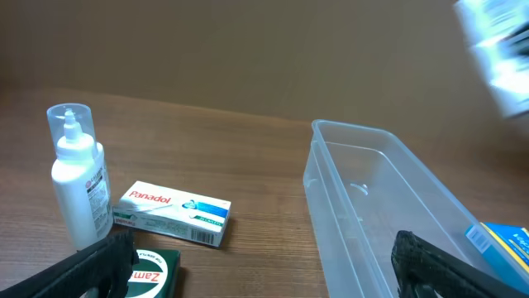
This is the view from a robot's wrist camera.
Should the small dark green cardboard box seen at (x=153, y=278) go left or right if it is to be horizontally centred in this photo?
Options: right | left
right
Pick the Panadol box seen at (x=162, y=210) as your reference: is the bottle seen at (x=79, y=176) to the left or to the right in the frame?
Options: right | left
left
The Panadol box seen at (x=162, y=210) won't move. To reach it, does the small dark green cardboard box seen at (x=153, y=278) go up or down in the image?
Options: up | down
up
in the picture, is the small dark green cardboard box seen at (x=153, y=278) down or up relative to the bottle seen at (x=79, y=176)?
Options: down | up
down
